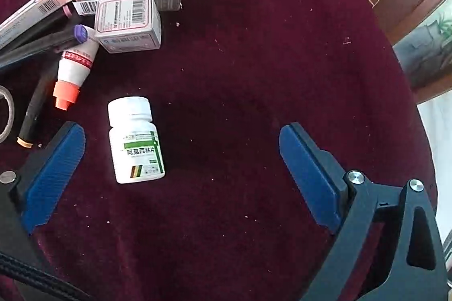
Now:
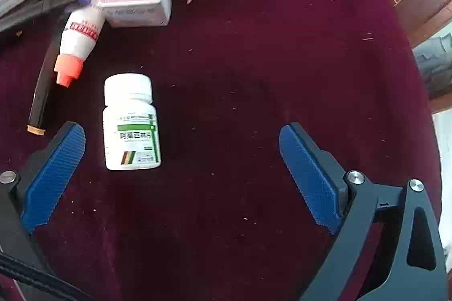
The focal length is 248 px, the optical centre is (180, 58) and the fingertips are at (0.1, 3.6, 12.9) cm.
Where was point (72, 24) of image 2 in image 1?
[68, 54]
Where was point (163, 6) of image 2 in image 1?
[155, 32]
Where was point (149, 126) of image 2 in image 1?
[152, 142]
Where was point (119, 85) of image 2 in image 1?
[121, 108]
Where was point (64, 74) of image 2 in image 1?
[62, 99]
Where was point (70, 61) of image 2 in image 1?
[67, 87]
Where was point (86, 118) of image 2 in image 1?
[92, 138]
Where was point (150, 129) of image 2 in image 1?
[153, 144]
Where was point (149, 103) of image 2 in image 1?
[150, 122]
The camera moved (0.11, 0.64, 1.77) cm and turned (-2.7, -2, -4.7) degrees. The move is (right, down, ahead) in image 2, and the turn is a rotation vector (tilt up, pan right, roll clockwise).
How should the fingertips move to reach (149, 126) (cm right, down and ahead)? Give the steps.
Same point in image 1: (152, 142)
Lens distortion: small
Corrected for the turn = (152, 142) rotated by (2.7, 2, 4.7) degrees = (155, 127)
Parallax in x = 155 - 149 = 6 px, too small to triangulate
Depth by eye ≈ 14.2 cm
Right of the camera = (x - centre x) * depth / focal length = (149 - 180) * 14.2 / 248 = -1.8 cm
Down from the camera = (y - centre y) * depth / focal length = (126 - 58) * 14.2 / 248 = 3.9 cm
From the fingertips = (right, down, depth) - fingertips = (-1.8, 3.9, 14.2) - (0.1, 3.6, 12.9) = (-1.9, 0.3, 1.3) cm
Between the fingers? maybe
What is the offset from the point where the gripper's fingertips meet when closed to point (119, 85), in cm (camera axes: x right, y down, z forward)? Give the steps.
Same point in image 1: (121, 108)
Lens distortion: small
Corrected for the turn = (121, 108) rotated by (2.7, 2, 4.7) degrees = (127, 91)
Parallax in x = 127 - 119 = 8 px, too small to triangulate
Depth by eye ≈ 14.7 cm
Right of the camera = (x - centre x) * depth / focal length = (119 - 180) * 14.7 / 248 = -3.6 cm
Down from the camera = (y - centre y) * depth / focal length = (85 - 58) * 14.7 / 248 = 1.6 cm
From the fingertips = (right, down, depth) - fingertips = (-3.6, 1.6, 14.7) - (0.1, 3.6, 12.9) = (-3.7, -2.0, 1.8) cm
Between the fingers? no
